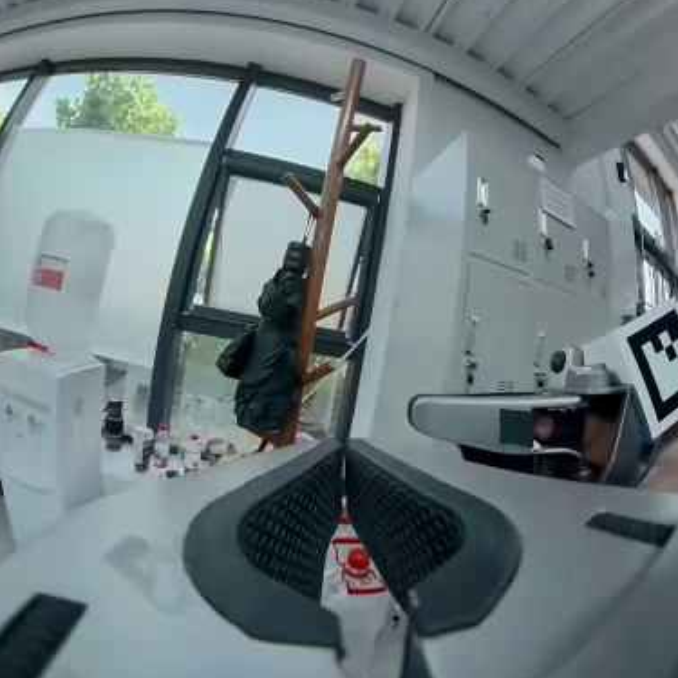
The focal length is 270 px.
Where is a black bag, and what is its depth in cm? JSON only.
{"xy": [232, 360], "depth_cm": 38.3}
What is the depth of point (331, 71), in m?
1.316
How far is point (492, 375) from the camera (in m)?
0.711
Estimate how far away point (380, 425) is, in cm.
98.0
